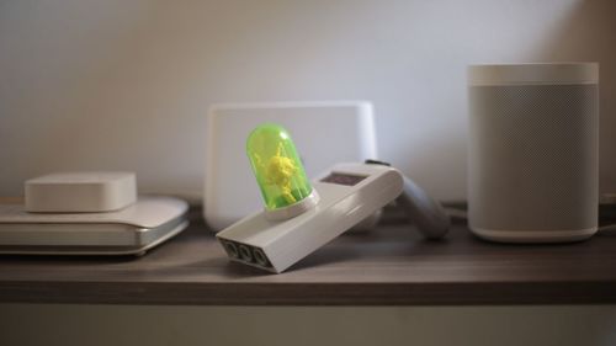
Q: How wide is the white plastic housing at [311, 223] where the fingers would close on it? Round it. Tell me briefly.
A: Just about 0.05 m.
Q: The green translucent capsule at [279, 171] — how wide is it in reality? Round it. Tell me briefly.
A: Around 0.04 m, I'd say.
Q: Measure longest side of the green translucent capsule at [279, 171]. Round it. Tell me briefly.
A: 0.08 m.
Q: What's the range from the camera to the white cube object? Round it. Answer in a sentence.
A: Its depth is about 0.99 m.
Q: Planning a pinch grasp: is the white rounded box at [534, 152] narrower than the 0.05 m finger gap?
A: nope
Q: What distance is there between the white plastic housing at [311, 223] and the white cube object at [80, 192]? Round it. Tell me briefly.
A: Around 0.22 m, point to point.
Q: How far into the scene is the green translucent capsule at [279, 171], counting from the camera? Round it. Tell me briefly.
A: Roughly 0.95 m from the viewpoint.
